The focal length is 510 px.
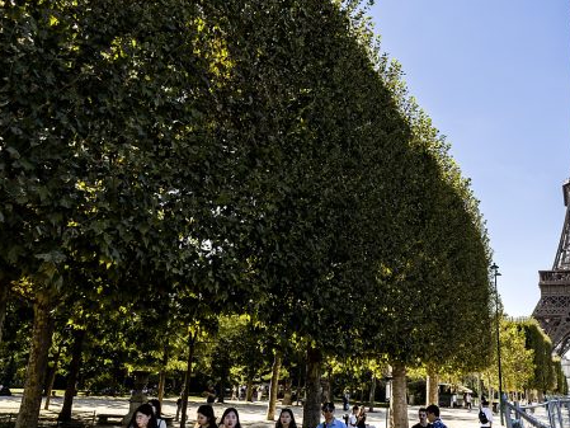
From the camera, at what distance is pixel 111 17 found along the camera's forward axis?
859 cm

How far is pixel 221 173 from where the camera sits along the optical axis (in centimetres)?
1000

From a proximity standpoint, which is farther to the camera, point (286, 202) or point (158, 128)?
point (286, 202)

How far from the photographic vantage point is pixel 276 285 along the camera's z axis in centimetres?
1141

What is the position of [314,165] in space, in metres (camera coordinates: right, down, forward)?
(0.77, -1.19, 12.74)

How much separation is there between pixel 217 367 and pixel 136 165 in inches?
1375

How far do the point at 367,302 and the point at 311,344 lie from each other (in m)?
1.97

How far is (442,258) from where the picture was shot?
19.7 m

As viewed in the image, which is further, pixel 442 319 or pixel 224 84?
pixel 442 319

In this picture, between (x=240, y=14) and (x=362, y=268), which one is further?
(x=362, y=268)

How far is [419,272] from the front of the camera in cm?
1743

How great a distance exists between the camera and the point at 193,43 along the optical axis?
10.4m

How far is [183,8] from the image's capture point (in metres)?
9.58

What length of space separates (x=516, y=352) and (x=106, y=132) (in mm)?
44676

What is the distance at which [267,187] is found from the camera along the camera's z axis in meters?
10.8

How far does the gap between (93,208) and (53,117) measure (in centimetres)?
133

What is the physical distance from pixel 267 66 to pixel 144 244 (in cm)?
547

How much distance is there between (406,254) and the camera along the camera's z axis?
54.3 ft

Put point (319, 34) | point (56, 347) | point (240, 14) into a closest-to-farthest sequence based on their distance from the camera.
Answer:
point (240, 14) → point (319, 34) → point (56, 347)

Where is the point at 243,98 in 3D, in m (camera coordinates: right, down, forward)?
(-0.84, -2.46, 11.32)

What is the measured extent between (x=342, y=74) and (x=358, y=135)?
1714 millimetres

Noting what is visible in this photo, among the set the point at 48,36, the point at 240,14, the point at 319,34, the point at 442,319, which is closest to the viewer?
the point at 48,36

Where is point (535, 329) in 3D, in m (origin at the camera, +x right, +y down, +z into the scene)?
(26.19, 12.11, 49.72)
